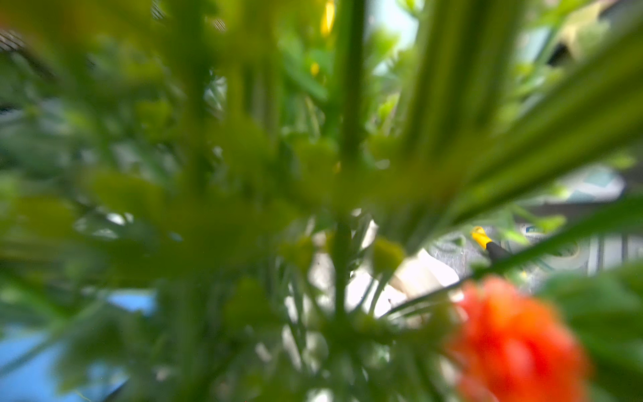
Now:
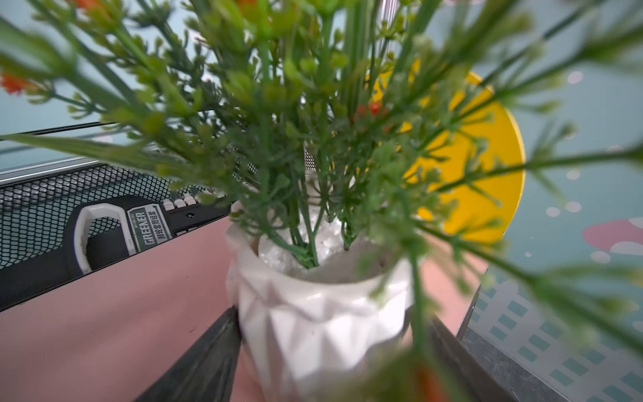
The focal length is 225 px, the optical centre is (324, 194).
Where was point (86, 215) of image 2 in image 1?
out of view
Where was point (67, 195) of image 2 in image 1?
out of view
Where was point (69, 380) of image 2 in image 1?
out of view
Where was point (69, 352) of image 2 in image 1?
out of view
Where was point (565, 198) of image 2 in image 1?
out of view
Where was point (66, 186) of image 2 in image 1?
out of view
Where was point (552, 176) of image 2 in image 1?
out of view
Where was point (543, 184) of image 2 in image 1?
out of view
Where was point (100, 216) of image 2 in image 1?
out of view
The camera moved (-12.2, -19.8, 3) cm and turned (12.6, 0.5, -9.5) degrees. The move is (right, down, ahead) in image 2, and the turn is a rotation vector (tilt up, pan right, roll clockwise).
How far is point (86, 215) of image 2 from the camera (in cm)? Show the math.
Same point in image 1: out of view, so can't triangulate
Depth by eye ≈ 23.9 cm
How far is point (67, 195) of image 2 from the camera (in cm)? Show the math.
Same point in image 1: out of view, so can't triangulate
Depth by eye ≈ 25.1 cm
